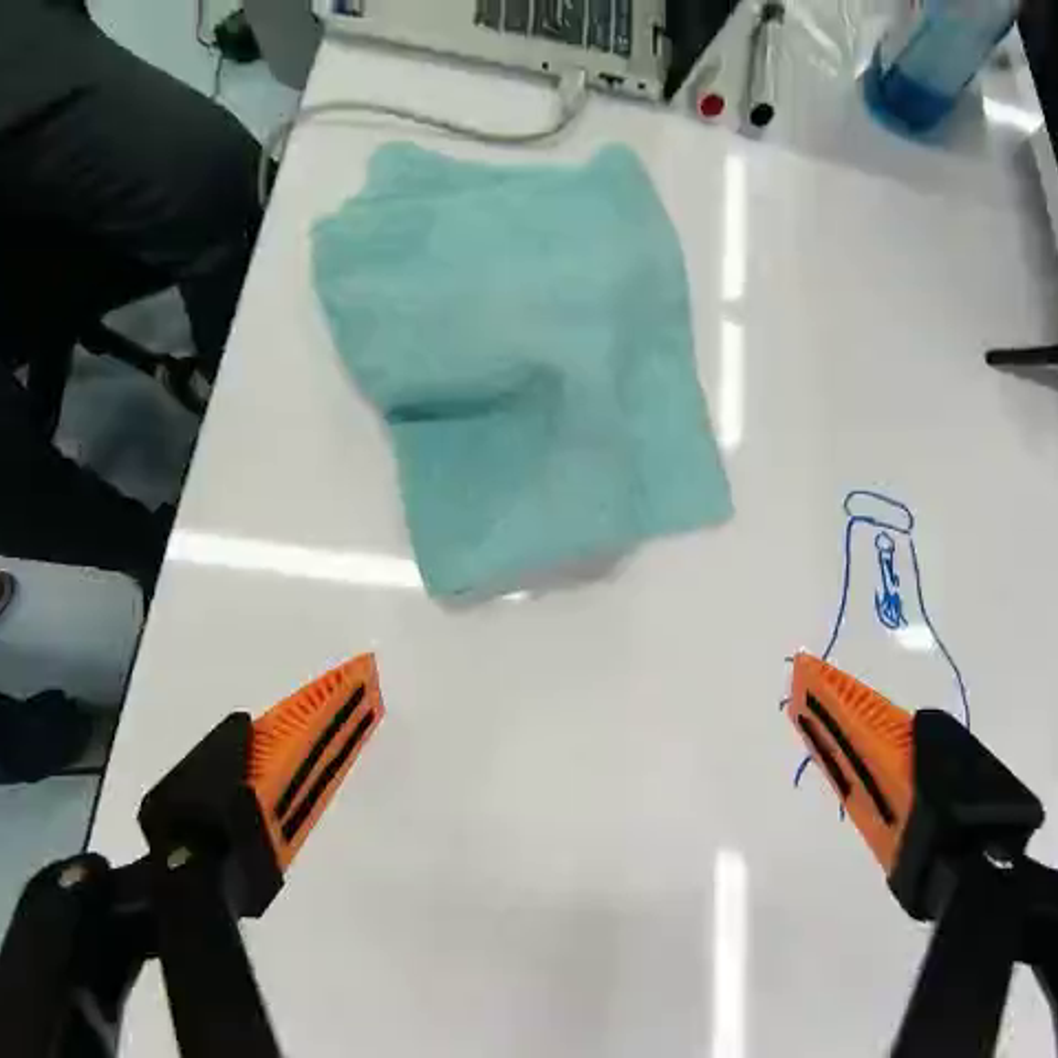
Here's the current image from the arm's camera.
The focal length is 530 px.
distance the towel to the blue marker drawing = 22.7 cm
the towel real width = 18.2 cm
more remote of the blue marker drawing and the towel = the blue marker drawing
